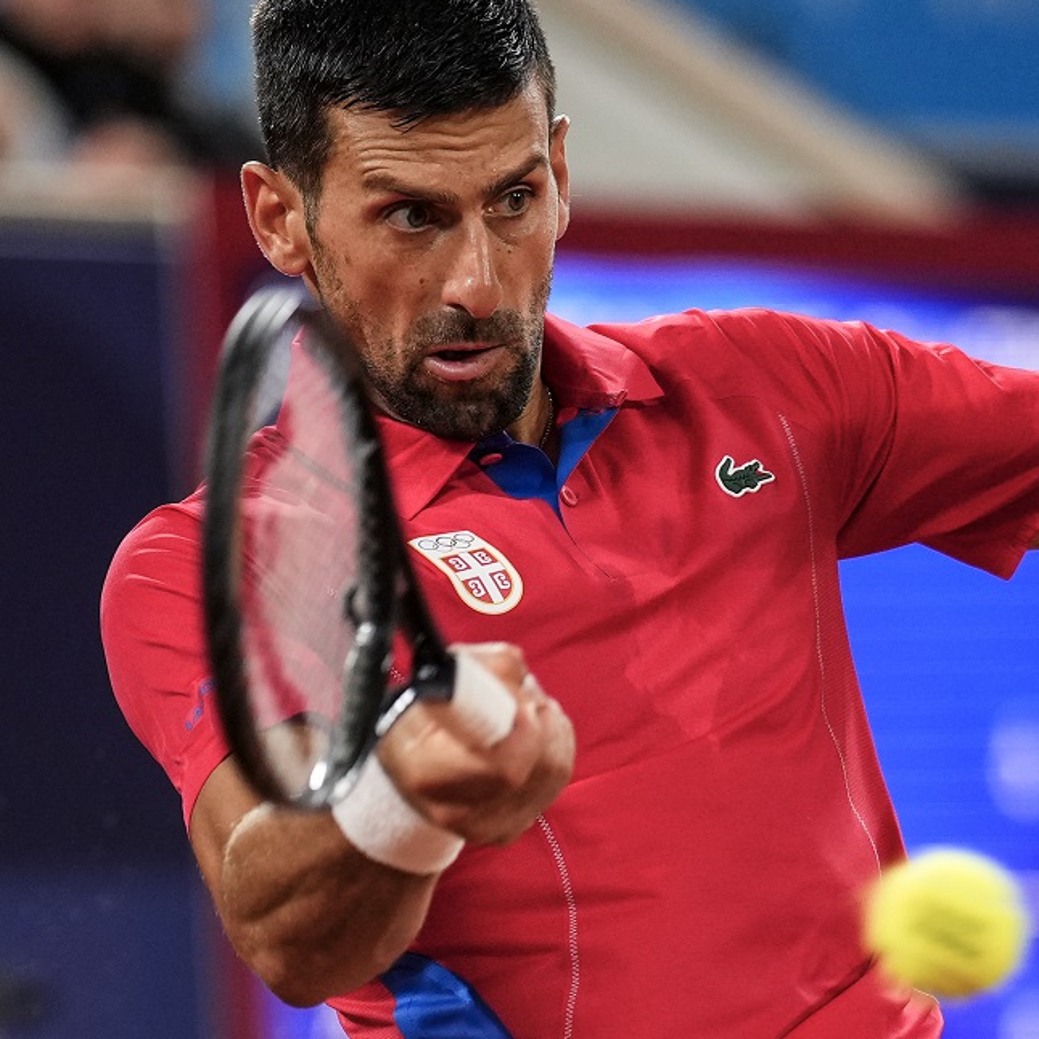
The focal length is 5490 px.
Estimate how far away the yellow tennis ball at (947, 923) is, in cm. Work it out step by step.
Endpoints: (864, 923), (1030, 923)
Physical size: about 15.4 cm
Size in pixels = 1030 - 864 = 166 px
Depth = focal length * physical size / size in pixels = 5490 * 15.4 / 166 = 509.3 cm
